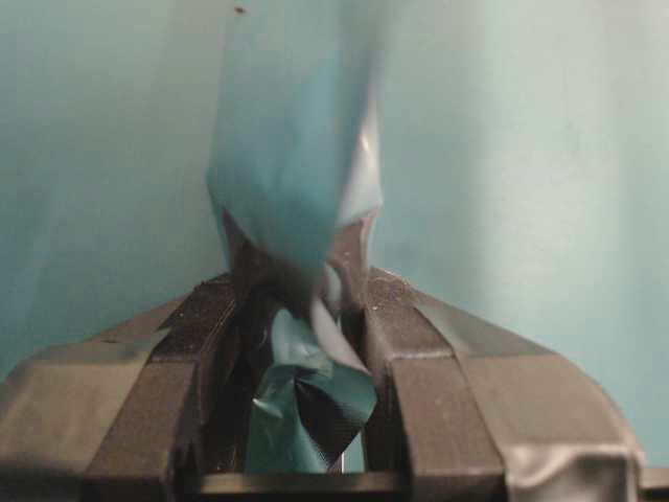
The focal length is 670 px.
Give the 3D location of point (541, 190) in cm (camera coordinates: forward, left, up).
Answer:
(17.0, -5.6, 1.4)

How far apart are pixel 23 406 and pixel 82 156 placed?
3.77 inches

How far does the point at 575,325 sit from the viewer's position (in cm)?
16.1

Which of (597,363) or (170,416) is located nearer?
(170,416)

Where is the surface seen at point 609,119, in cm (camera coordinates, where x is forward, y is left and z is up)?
(17.8, -7.7, 3.4)

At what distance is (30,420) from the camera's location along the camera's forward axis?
0.072 m

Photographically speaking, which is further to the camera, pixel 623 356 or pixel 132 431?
pixel 623 356

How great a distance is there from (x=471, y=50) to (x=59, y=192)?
0.365 ft

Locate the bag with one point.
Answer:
[298, 158]

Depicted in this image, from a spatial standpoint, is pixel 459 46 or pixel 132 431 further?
pixel 459 46

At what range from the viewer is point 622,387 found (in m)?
0.157

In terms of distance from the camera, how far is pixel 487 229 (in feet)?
0.544

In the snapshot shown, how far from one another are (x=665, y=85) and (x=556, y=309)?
0.074 metres

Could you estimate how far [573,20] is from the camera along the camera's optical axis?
185mm

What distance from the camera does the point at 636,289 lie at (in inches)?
6.51

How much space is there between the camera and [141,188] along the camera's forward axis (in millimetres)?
157

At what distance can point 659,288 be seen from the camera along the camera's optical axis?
0.166 meters

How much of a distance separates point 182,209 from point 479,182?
0.243ft
